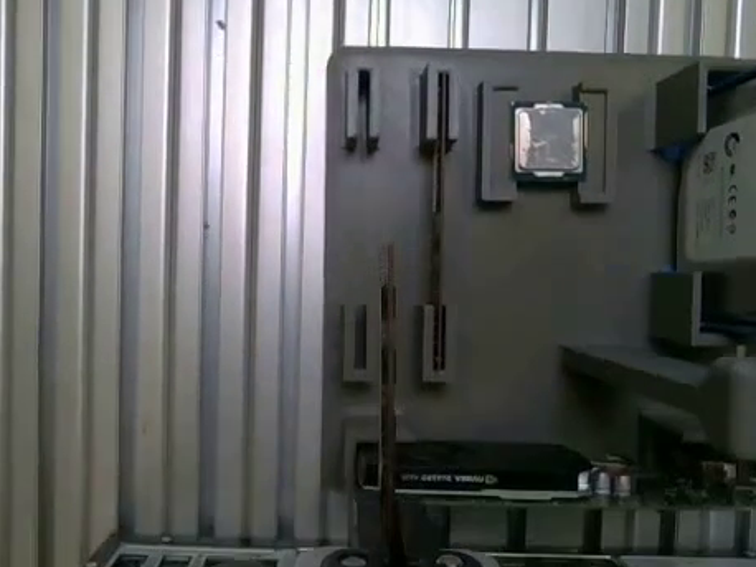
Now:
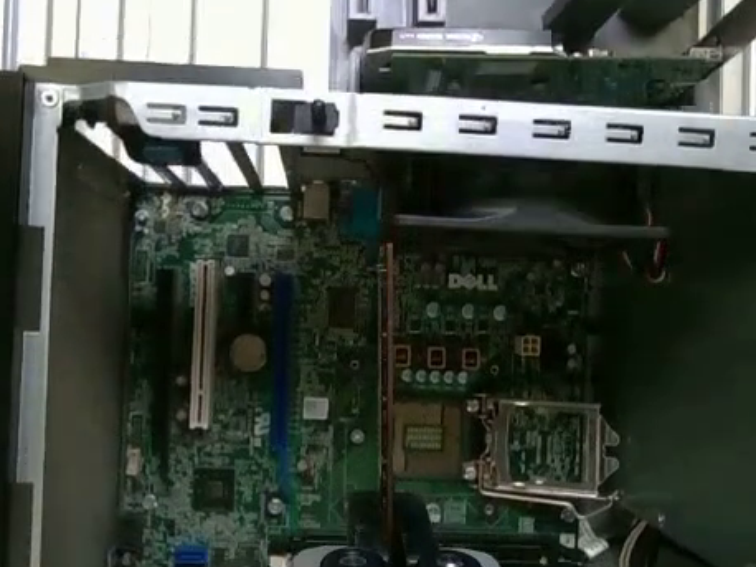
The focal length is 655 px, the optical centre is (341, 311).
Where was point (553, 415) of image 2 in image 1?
out of view
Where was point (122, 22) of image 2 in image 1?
[89, 354]
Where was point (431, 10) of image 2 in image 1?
[436, 368]
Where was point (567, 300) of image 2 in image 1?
out of view
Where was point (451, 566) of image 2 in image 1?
on the gripper
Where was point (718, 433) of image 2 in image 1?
out of view
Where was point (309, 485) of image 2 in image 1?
out of view
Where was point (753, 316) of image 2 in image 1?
out of view
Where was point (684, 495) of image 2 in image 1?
out of view
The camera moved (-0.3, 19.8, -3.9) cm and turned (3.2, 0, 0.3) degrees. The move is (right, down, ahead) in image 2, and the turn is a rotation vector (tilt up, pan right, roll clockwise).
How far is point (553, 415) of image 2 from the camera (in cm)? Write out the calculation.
In image 1: out of view, so can't triangulate
Depth by eye ≈ 35.1 cm
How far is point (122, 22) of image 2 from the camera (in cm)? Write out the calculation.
In image 1: (89, 354)
Lens distortion: small
Corrected for the turn = (89, 354) rotated by (-3.2, 0, -0.3) degrees = (88, 392)
Disparity in y = 392 − 22 = 370 px
Pixels from centre = 392 − 311 = 81 px
Depth = (focal length × move down − pixels from centre × move ahead) / disparity = (655 × 19.8 − 81 × (-3.9)) / 370 = (12969 − (-315.9)) / 370 = 13284.9 / 370 = 35.9 cm
